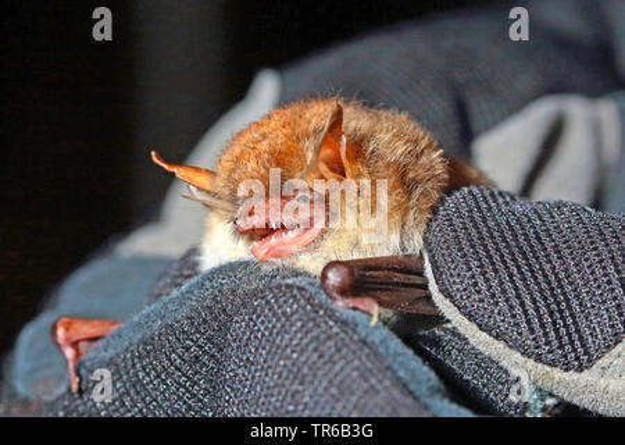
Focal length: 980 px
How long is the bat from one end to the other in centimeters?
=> 4.8
